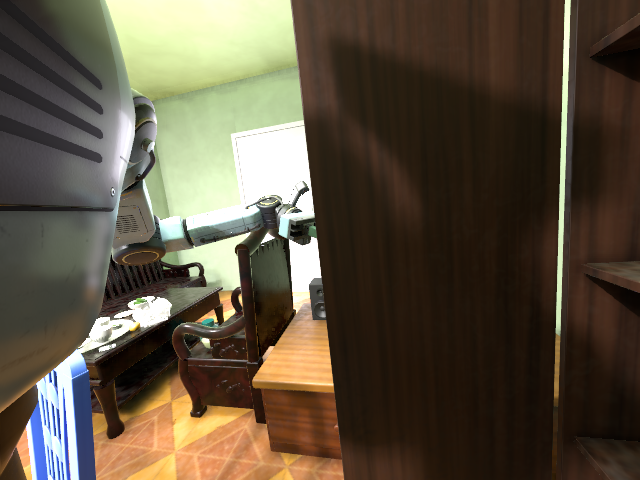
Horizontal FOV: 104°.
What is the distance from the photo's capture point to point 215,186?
3.50 m

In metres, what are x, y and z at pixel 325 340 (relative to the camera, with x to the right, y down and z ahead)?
(0.030, 0.541, 1.342)

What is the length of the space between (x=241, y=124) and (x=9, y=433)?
366.7 cm

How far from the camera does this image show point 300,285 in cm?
340.3

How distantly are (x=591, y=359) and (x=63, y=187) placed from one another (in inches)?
33.58

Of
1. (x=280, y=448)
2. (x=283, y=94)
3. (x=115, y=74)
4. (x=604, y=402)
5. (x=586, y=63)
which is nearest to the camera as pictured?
(x=115, y=74)

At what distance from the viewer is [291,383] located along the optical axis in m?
1.05

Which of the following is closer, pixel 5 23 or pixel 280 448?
pixel 5 23

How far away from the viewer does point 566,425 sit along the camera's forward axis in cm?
56.2

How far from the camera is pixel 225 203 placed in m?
3.51

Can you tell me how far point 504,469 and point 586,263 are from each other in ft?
1.65

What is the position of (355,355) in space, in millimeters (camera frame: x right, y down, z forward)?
(75, 244, 528)

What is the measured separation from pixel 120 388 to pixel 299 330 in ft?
3.87

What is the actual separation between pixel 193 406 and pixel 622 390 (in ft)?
5.69

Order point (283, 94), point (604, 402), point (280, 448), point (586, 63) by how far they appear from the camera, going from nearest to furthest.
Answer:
1. point (586, 63)
2. point (604, 402)
3. point (280, 448)
4. point (283, 94)

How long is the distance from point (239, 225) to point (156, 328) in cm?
146.7

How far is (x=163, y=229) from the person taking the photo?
54.9 cm

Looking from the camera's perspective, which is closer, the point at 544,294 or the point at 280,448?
the point at 544,294

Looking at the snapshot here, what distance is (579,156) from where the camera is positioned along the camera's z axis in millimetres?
477

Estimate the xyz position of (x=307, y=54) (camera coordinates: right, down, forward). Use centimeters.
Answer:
(-2.2, -33.0, 44.4)

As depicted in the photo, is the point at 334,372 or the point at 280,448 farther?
the point at 280,448

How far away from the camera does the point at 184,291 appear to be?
90.20 inches

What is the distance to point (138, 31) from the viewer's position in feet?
7.23
